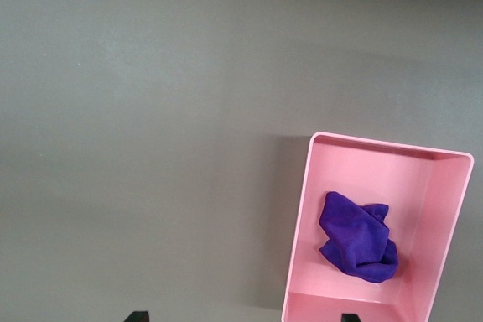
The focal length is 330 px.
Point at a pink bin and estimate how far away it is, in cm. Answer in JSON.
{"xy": [449, 210], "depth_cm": 50.5}
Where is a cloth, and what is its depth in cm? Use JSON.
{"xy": [359, 238], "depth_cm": 56.1}
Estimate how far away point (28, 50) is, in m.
0.536
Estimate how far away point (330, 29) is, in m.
0.520
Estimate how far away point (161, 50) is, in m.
0.532
